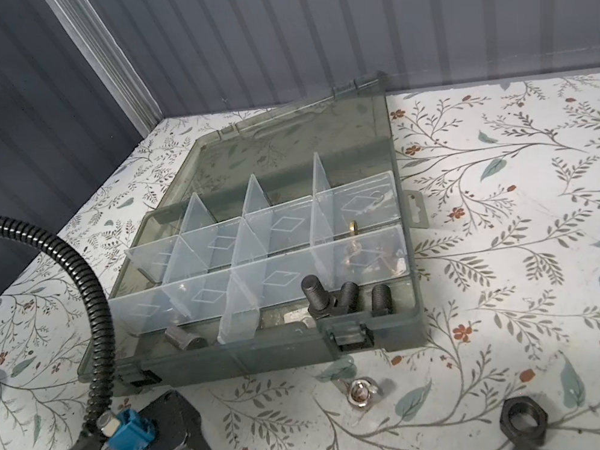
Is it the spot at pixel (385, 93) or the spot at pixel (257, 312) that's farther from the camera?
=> The spot at pixel (385, 93), by depth.
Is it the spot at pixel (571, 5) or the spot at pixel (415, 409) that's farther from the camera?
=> The spot at pixel (571, 5), by depth.
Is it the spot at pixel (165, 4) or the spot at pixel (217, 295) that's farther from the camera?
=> The spot at pixel (165, 4), by depth.
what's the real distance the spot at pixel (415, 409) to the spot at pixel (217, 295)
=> Around 7.4in.
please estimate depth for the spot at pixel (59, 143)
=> Around 29.1in.
